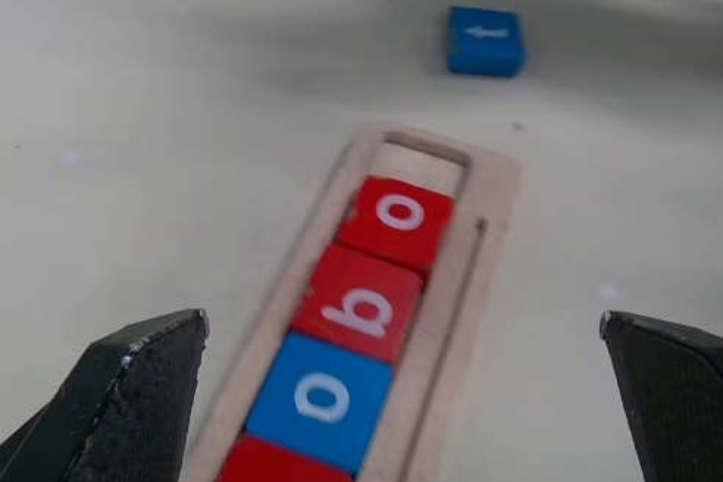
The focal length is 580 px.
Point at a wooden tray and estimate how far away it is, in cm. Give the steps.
Location: (450, 346)
Endpoints: (232, 361), (448, 425)
Size in pixels = √((448 - 232)² + (425 - 361)²) = 225 px
True size ≈ 6.2 cm
Depth = focal length × true size / size in pixels = 580 × 6.2 / 225 = 16.0 cm
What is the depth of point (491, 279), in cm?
18.3
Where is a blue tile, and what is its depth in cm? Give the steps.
Location: (487, 41)
Endpoints: (445, 39), (524, 46)
Size in pixels = √((524 - 445)² + (46 - 39)²) = 79 px
True size ≈ 3.2 cm
Depth = focal length × true size / size in pixels = 580 × 3.2 / 79 = 23.5 cm
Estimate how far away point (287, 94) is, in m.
0.221
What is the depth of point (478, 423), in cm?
15.8
